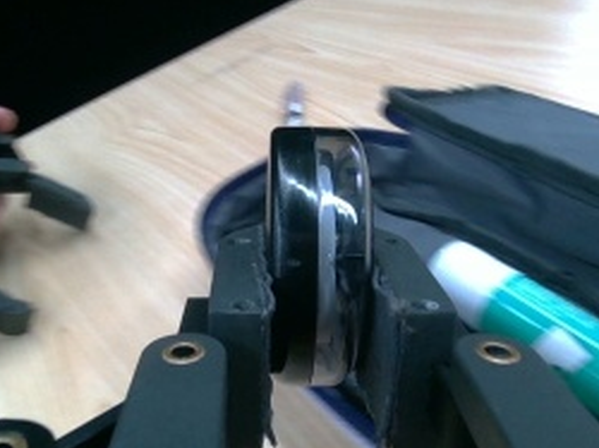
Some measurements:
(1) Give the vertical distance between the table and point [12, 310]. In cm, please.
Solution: 2.2 centimetres
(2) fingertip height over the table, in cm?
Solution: 9.6 centimetres
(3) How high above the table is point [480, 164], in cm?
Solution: 3.9 centimetres
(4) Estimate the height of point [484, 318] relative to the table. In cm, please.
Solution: 2.3 centimetres
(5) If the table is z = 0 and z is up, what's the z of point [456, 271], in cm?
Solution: 2.8 centimetres
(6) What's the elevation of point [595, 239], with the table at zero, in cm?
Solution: 3.1 centimetres
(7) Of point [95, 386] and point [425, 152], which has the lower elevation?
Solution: Point [95, 386]
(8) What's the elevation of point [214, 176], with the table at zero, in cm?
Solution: 0.0 centimetres
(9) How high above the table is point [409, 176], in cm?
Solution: 1.9 centimetres
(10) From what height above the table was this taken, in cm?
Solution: 17.4 centimetres
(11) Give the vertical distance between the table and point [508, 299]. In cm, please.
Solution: 3.0 centimetres
